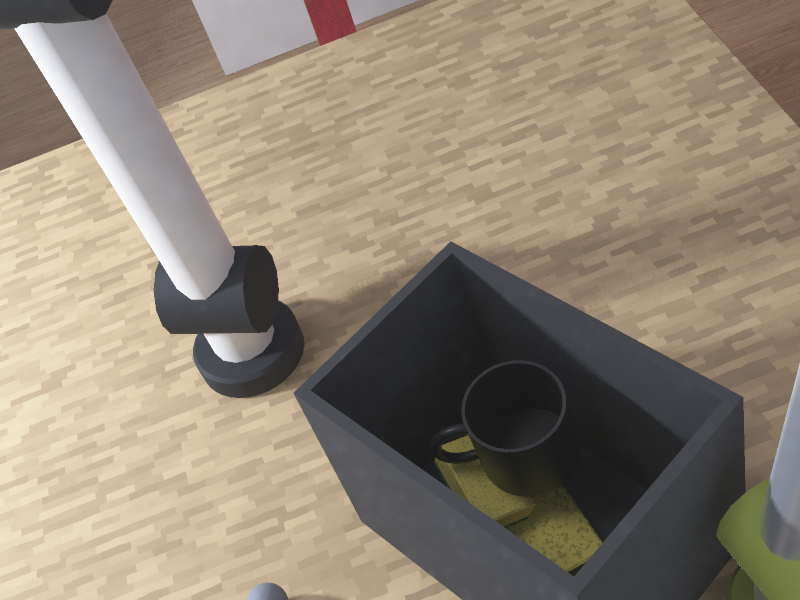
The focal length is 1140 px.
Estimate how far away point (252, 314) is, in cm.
116.6
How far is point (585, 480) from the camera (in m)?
1.084
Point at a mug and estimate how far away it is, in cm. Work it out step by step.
Pixel: (514, 422)
Edge pixels: (463, 399), (578, 455)
Apparent size = √((578 - 463)² + (455 - 399)²) = 128 px
Physical size ≈ 11.3 cm
Distance from the camera = focal length · physical size / apparent size = 1140 · 11.3 / 128 = 100.6 cm
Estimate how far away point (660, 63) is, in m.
1.442
